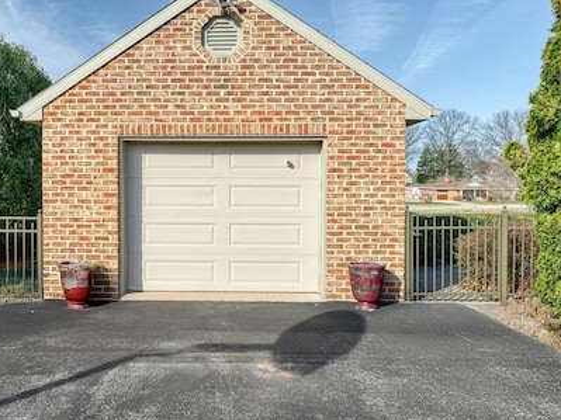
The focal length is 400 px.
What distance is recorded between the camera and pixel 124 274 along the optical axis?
622 cm

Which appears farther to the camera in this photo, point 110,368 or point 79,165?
point 79,165

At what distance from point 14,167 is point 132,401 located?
8253mm

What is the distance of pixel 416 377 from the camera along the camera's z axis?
4.12 meters

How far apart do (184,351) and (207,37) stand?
4561 mm

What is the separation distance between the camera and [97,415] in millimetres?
3093

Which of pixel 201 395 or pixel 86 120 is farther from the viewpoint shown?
pixel 86 120

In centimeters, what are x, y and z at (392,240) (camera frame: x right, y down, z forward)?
(166, 45, 650)

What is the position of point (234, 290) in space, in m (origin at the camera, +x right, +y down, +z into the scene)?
(-0.78, 1.27, 6.54)

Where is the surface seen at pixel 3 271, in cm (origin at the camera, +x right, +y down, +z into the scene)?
(-608, 136, 820)

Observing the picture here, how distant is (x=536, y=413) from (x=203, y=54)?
18.6 ft

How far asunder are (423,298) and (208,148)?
4139 millimetres

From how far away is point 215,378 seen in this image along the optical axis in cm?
379

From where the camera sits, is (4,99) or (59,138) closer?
(59,138)

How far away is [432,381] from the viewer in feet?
13.3

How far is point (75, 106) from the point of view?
5822 mm

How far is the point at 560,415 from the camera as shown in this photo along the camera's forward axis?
3625mm

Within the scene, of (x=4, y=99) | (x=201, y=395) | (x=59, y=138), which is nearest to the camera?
(x=201, y=395)

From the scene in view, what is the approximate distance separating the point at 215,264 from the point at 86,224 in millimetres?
2129

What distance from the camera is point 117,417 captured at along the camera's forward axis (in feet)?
10.1

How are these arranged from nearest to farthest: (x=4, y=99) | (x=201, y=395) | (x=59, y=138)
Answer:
(x=201, y=395) → (x=59, y=138) → (x=4, y=99)

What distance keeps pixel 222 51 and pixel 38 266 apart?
4.44 metres

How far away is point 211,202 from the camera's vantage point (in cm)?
636
